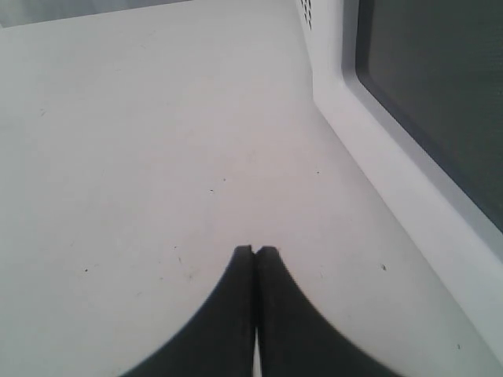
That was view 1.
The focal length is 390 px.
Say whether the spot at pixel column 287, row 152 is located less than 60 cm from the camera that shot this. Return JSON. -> {"result": true}
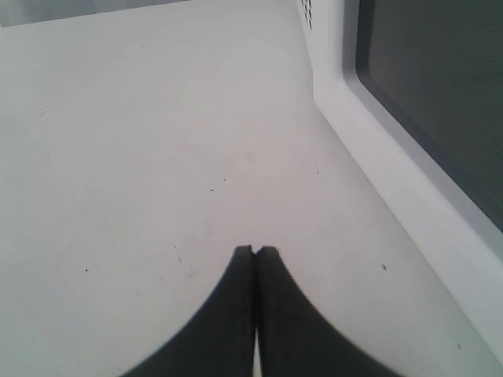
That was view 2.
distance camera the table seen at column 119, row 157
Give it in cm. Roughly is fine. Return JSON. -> {"result_cm": 34}
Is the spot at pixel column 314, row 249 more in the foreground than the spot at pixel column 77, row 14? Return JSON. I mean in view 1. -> {"result": true}
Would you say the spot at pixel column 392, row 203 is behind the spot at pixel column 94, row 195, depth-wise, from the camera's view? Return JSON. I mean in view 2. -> {"result": false}
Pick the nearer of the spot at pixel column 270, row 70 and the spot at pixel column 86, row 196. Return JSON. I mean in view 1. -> {"result": "spot at pixel column 86, row 196"}
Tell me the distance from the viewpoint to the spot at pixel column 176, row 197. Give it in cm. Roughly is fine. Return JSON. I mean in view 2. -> {"result_cm": 29}
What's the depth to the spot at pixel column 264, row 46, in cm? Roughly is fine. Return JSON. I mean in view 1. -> {"result_cm": 48}
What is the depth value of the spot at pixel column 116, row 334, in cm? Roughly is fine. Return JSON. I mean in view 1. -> {"result_cm": 22}
